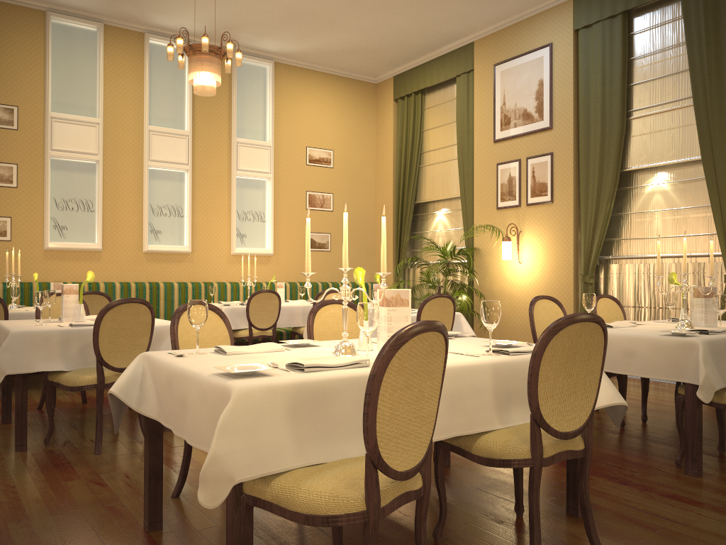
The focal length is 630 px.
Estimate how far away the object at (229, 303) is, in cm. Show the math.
Opposite edges: (217, 303), (242, 303)
Physical size ≈ 32.2 cm
Size in the image = 242 − 217 = 25 px
Distance = focal length × physical size / size in the image = 630 × 32.2 / 25 = 811.4 cm
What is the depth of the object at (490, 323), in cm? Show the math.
Opposite edges: (490, 300), (490, 354)
Physical size ≈ 22.8 cm
Size in the image = 354 − 300 = 54 px
Distance = focal length × physical size / size in the image = 630 × 22.8 / 54 = 266.0 cm
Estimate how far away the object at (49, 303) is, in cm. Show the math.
Opposite edges: (48, 290), (50, 321)
Physical size ≈ 23.5 cm
Size in the image = √((50 − 48)² + (321 − 290)²) = 31 px
Distance = focal length × physical size / size in the image = 630 × 23.5 / 31 = 477.6 cm
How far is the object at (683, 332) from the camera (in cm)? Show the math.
Opposite edges: (670, 332), (699, 332)
Physical size ≈ 17.0 cm
Size in the image = 699 − 670 = 29 px
Distance = focal length × physical size / size in the image = 630 × 17.0 / 29 = 369.3 cm
